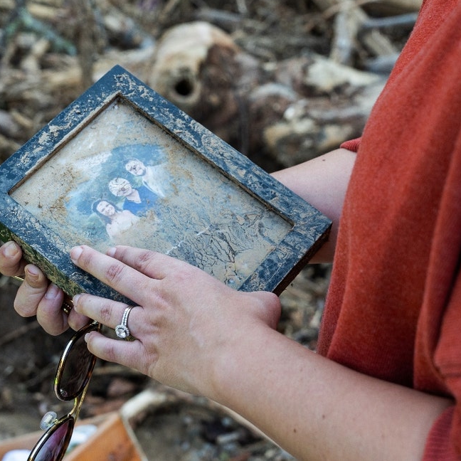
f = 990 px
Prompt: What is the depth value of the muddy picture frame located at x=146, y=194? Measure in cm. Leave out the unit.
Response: 69.6

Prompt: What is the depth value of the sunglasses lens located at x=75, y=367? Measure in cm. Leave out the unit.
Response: 69.3

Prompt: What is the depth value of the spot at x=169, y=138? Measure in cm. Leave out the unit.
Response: 72.7

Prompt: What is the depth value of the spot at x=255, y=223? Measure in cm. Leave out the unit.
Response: 68.9

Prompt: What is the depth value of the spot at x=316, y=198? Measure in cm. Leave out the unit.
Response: 71.2

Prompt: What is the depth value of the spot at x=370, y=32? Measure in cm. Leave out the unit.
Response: 183.7

